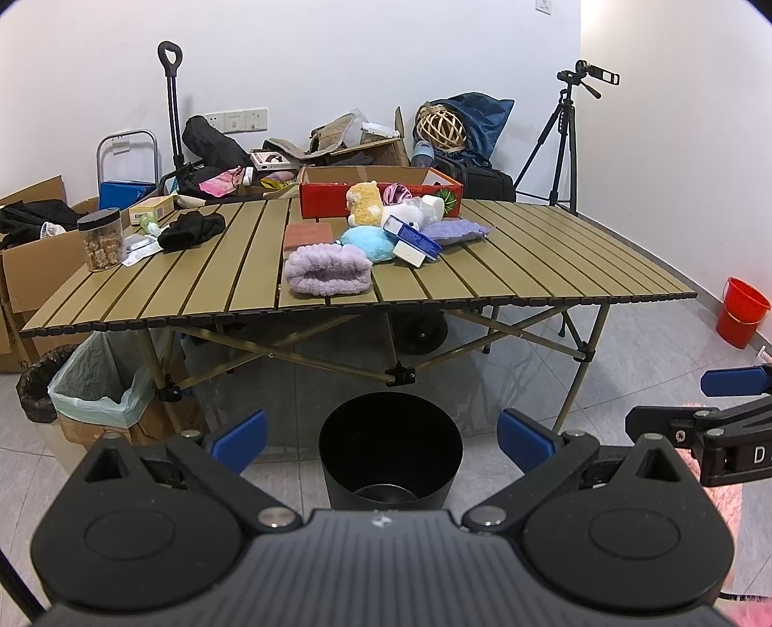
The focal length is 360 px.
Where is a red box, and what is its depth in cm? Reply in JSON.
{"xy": [323, 185], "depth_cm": 65.2}
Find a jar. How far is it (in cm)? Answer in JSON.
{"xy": [100, 229], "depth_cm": 45.8}
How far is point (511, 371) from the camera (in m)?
1.095
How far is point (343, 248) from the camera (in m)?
0.424
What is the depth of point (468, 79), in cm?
123.0
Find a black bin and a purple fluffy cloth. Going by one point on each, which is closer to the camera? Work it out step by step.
Black bin: pixel (390, 449), depth ≈ 66.2 cm
Purple fluffy cloth: pixel (317, 268), depth ≈ 39.8 cm
Compare the depths: 39.8 < 66.2
Answer: purple fluffy cloth
